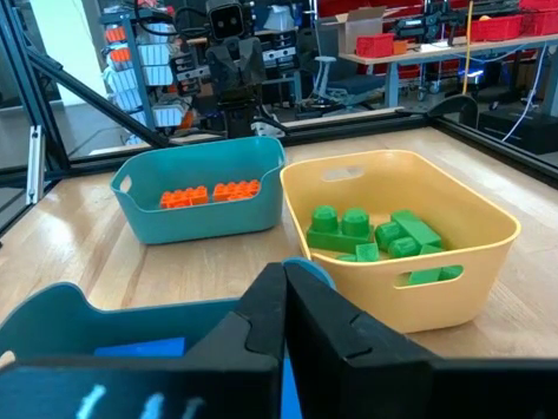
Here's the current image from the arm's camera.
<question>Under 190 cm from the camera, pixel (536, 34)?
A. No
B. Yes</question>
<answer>A</answer>
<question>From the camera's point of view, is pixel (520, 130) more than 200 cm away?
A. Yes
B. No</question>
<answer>A</answer>
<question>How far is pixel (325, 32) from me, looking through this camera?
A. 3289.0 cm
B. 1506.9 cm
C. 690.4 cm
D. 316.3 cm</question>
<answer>D</answer>
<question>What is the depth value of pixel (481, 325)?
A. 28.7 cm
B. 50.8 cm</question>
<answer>A</answer>
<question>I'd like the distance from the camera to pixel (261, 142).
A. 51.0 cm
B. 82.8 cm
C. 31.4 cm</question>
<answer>A</answer>
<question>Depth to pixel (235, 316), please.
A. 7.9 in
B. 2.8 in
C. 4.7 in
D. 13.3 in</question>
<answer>B</answer>
